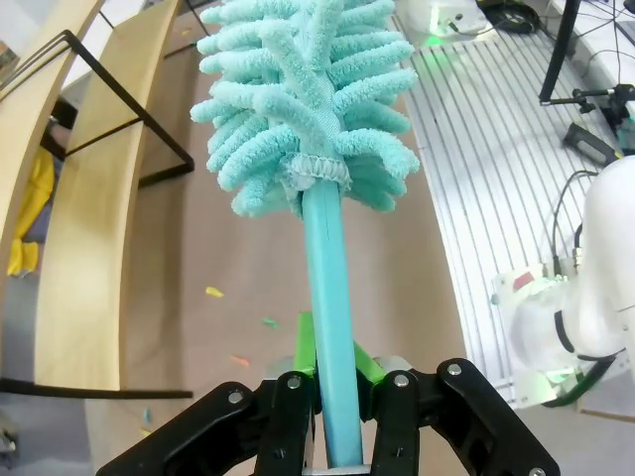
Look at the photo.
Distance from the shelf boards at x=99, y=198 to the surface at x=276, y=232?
11.4 inches
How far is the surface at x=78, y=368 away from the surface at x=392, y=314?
17.2 inches
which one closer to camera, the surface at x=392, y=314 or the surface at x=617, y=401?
the surface at x=392, y=314
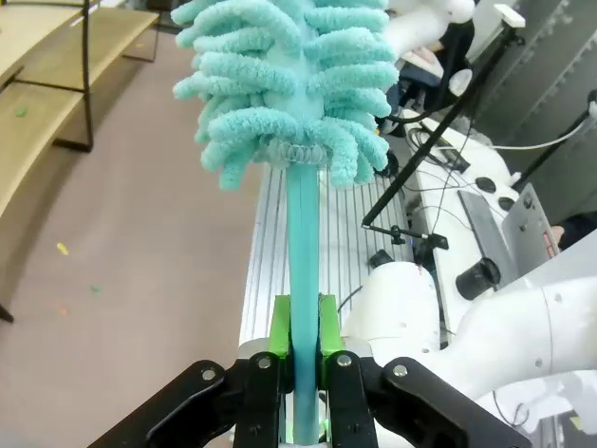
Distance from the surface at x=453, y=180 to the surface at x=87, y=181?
44.1 inches
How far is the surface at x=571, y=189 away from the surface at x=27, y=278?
142.2 inches
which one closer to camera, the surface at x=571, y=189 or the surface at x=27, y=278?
the surface at x=27, y=278
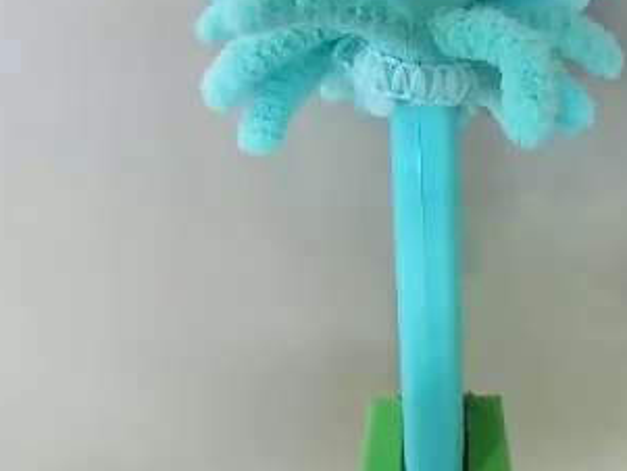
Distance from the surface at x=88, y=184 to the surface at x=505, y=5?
5.6 inches
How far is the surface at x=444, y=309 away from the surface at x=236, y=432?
4.7 inches
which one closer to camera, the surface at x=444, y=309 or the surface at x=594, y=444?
the surface at x=444, y=309
